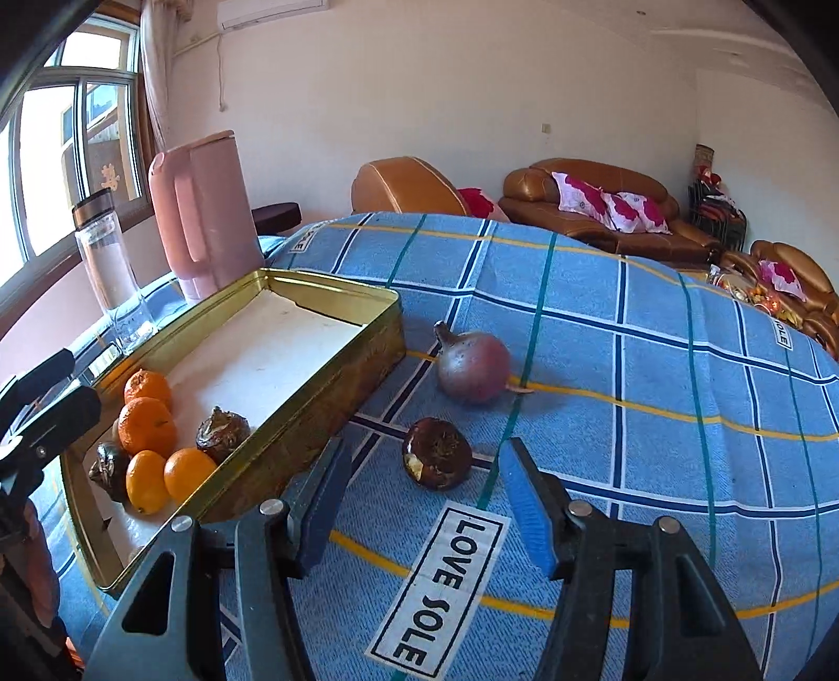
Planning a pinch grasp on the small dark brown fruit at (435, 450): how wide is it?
Maybe 3.9 centimetres.
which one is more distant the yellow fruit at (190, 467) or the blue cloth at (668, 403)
That would be the blue cloth.
